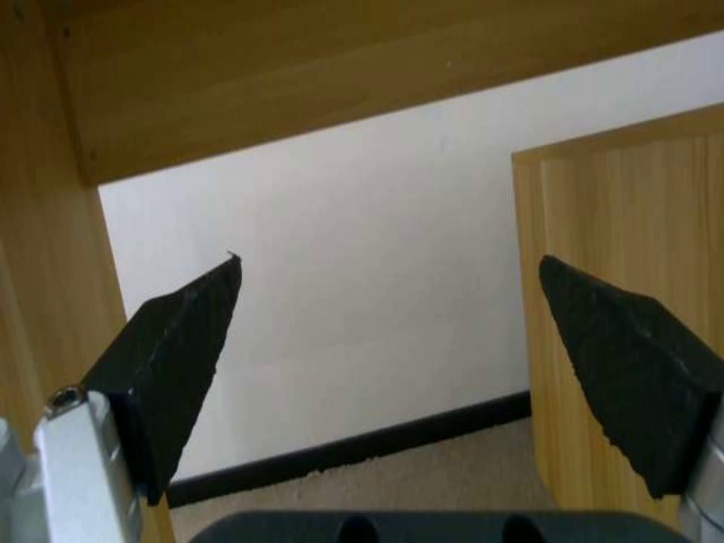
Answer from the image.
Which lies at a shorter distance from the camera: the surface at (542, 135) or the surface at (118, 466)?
the surface at (118, 466)

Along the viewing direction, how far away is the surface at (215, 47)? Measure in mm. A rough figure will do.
about 487 mm

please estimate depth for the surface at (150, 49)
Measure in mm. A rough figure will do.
about 485 mm

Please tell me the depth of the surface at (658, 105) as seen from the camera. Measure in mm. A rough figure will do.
about 839 mm

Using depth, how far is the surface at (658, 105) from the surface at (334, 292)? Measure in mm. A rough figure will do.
about 815 mm

